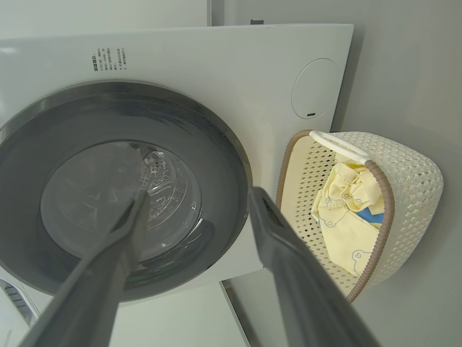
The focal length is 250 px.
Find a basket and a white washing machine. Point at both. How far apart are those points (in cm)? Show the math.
Basket: at (406, 172), depth: about 33.9 cm
White washing machine: at (35, 127), depth: about 34.7 cm
Difference in the image plane: about 51.8 cm
Depth difference = 34.7 - 33.9 = 0.8 cm
Total distance = sqrt(difference in the image plane^2 + depth difference^2) = sqrt(51.8^2 + 0.8^2) = 51.8 cm
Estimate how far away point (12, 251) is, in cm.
42.9
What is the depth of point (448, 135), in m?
0.355
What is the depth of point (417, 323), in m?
0.433
